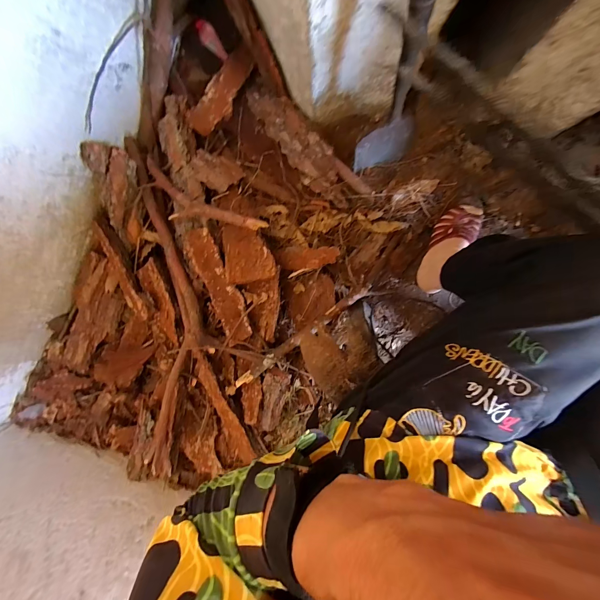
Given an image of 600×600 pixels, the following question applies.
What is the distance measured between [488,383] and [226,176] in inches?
23.82

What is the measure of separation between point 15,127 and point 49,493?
0.70 meters

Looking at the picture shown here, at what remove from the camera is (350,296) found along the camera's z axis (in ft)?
2.00

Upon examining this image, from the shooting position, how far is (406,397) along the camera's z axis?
29.1cm

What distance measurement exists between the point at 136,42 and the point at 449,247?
0.76 meters

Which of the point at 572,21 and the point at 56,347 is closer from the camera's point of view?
the point at 572,21

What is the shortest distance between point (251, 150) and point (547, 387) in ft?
2.17

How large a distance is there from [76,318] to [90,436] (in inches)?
12.00

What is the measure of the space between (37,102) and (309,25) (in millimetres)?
444

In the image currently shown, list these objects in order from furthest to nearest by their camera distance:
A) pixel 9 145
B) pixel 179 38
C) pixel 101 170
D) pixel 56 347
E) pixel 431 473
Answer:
1. pixel 56 347
2. pixel 179 38
3. pixel 101 170
4. pixel 9 145
5. pixel 431 473

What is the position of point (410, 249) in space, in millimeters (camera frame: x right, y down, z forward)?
(255, -117, 668)

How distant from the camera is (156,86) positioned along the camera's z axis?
2.007ft

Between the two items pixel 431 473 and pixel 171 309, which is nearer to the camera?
pixel 431 473

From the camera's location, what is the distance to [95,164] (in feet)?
1.87

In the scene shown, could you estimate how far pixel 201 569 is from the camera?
6.57 inches

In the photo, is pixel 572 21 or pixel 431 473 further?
pixel 572 21

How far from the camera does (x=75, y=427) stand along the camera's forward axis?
2.393 feet

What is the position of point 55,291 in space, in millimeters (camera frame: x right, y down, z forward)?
(-555, -19, 658)

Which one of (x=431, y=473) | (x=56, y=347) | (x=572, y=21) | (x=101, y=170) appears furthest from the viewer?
(x=56, y=347)

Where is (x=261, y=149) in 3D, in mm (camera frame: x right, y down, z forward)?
(-89, -344, 660)

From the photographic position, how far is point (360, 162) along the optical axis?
62.0cm

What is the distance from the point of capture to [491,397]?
0.856 feet

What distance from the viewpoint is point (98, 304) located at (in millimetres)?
693
